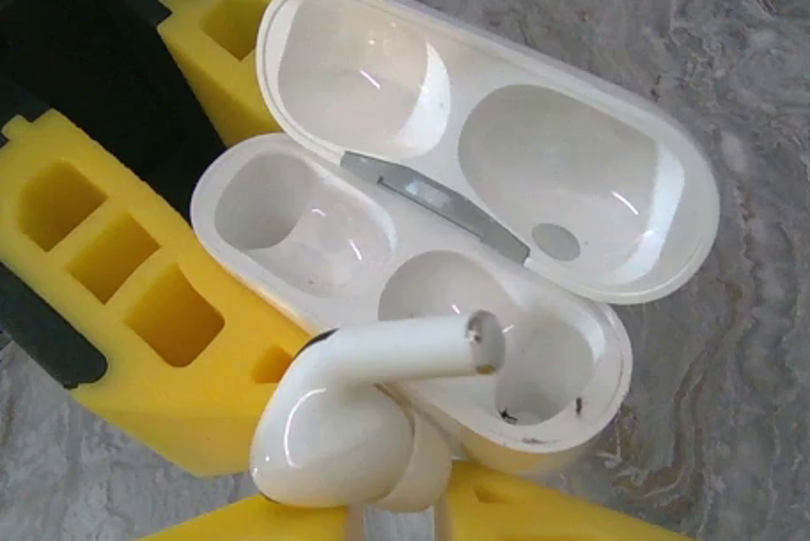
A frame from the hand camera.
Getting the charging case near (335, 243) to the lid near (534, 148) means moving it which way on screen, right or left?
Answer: right
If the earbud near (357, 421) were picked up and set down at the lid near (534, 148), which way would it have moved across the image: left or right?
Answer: right
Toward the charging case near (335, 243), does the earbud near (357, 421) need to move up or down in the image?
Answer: up
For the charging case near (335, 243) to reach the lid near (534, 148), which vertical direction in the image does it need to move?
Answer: up
